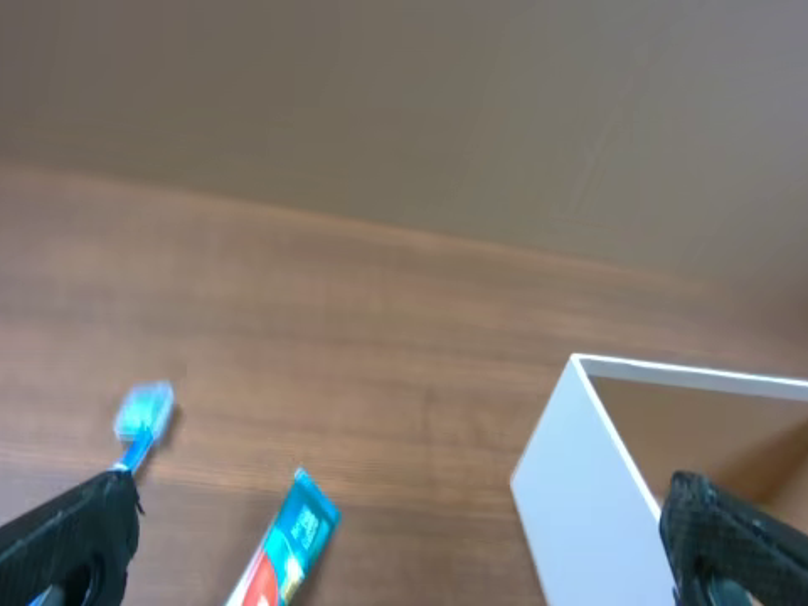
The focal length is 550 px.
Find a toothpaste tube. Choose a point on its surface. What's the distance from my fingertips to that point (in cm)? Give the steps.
Where the fingertips would meet: pixel (398, 498), depth: about 9.5 cm
Toothpaste tube: pixel (307, 520), depth: about 26.4 cm
Forward = object depth - fingertip depth = 26.4 - 9.5 = 16.9 cm
Right of the fingertips: about -4.6 cm
Down from the fingertips: about 7.1 cm
Straight-line distance = sqrt(forward^2 + right^2 + down^2) = sqrt(16.9^2 + (-4.6)^2 + 7.1^2) = 18.9 cm
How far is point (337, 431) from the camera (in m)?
0.338
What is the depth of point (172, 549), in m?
0.252
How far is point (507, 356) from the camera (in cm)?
44.8
